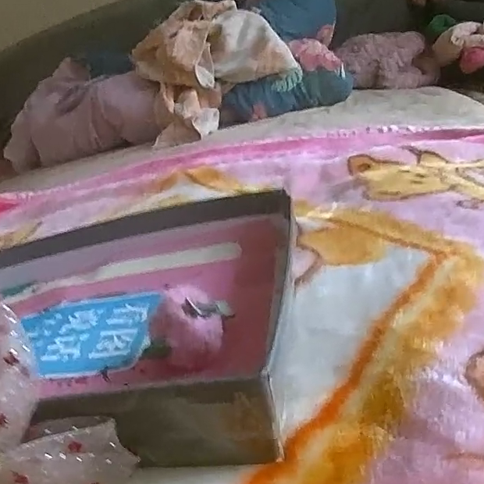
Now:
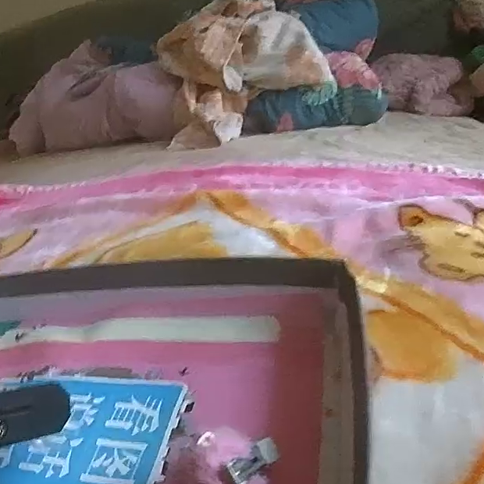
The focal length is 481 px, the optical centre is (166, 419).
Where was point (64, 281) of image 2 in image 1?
[67, 242]
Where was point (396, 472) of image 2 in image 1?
[330, 316]
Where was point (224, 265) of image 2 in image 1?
[191, 207]
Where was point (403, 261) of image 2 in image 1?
[350, 195]
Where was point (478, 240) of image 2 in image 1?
[419, 172]
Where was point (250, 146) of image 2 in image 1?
[227, 135]
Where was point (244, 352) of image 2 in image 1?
[213, 267]
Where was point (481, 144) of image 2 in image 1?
[441, 105]
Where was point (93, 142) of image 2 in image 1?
[84, 152]
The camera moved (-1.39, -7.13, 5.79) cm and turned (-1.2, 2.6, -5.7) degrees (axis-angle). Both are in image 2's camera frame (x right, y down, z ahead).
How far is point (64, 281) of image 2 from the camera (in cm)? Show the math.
Same point in image 1: (67, 242)
Lens distortion: too large to triangulate
Depth by eye: about 31.1 cm
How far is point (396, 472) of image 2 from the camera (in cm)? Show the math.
Same point in image 1: (330, 316)
Lens distortion: too large to triangulate
Depth by eye: about 17.8 cm
